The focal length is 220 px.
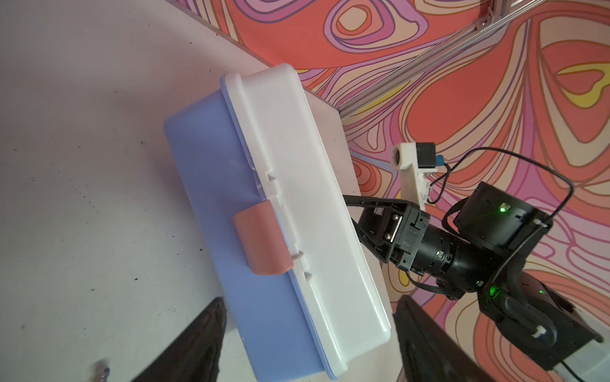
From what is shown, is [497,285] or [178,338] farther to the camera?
[497,285]

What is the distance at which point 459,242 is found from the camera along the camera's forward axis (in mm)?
261

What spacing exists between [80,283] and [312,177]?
0.20 m

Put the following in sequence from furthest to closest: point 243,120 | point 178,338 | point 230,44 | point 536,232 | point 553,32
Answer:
point 553,32 → point 230,44 → point 536,232 → point 243,120 → point 178,338

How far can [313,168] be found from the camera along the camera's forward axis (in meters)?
0.18

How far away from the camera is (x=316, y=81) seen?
2.021 ft

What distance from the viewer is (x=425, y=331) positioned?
0.232 ft

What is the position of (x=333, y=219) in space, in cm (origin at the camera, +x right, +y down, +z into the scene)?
(2.4, 2.2, 17.8)

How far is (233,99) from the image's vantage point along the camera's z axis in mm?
168

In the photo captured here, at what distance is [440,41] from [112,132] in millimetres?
745

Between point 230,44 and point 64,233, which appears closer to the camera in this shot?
point 64,233

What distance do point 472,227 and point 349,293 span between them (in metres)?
0.17

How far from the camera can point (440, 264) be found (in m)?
0.25

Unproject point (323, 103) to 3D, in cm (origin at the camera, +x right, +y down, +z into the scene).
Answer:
(5.7, -24.8, 65.0)

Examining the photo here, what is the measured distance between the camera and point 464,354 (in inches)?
2.40

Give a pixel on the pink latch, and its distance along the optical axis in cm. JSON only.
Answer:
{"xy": [260, 243], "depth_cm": 16.0}

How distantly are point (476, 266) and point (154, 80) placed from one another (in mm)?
440

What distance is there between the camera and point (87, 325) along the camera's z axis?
0.17m
